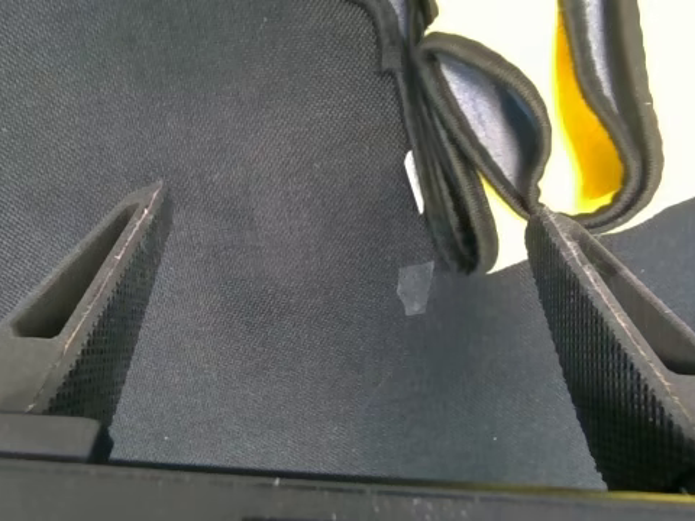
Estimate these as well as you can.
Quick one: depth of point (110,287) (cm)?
It's roughly 8.3 cm from the lens.
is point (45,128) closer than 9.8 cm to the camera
No.
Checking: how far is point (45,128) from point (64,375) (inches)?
About 6.2 in.
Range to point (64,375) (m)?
Maybe 0.066 m.
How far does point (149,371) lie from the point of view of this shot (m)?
Looks like 0.210 m.
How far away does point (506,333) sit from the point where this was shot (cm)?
Somewhere near 25.7 cm.
